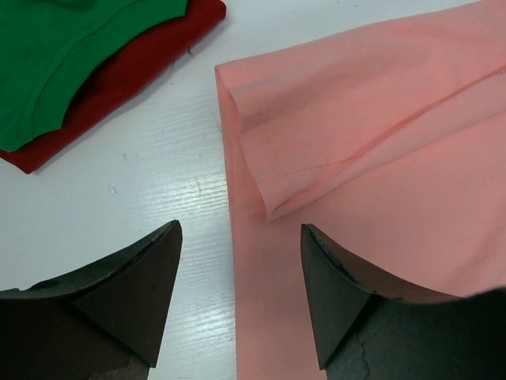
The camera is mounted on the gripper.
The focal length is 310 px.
Question: If the image were flipped top to bottom before planning, on which side, right or left, would the pink fabric at (364, 134) appear?
Answer: Right.

Question: For someone standing behind the camera and looking the same way, is the pink fabric at (364, 134) to their left or right?
Answer: Right.

